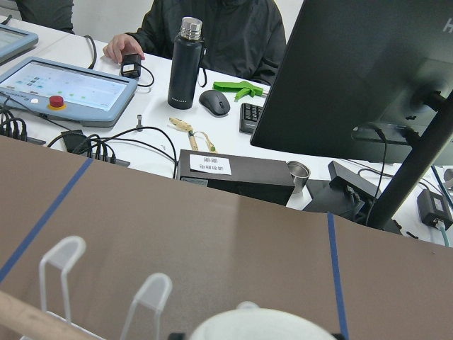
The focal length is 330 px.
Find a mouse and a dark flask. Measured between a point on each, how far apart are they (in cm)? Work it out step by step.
Mouse: at (213, 99), depth ≈ 91.9 cm
Dark flask: at (187, 49), depth ≈ 79.2 cm
Gap in the image plane ≈ 11.0 cm
Depth gap = 91.9 − 79.2 = 12.7 cm
Distance = √(gap in the image plane² + depth gap²) = √(11.0² + 12.7²) = 16.8 cm
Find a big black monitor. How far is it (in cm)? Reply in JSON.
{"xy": [365, 64], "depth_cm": 49.7}
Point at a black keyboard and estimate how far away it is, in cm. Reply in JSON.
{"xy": [250, 111], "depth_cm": 93.3}
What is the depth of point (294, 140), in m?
0.593
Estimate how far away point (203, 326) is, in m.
0.212
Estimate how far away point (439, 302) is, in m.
0.458
